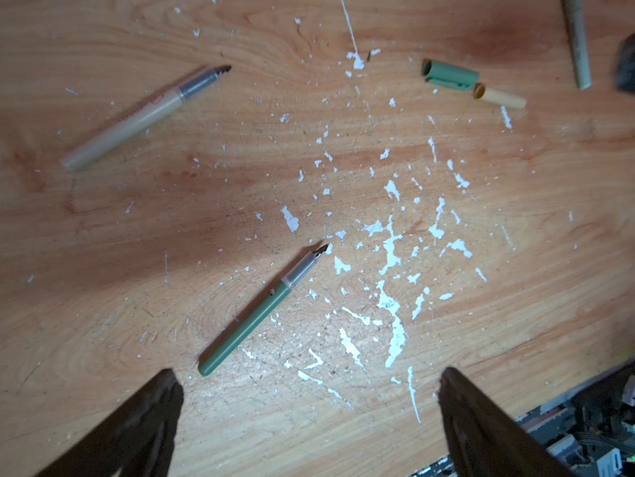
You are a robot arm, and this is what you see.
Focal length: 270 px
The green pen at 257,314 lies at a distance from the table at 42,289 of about 0.132 meters.
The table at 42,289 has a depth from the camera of 0.155 meters.
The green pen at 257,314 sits 0.192 meters from the camera.
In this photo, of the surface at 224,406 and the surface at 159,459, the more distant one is the surface at 224,406.
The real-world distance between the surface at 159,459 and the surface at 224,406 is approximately 0.123 meters.
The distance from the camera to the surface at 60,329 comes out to 0.158 meters.
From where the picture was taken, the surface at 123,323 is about 0.170 meters away.
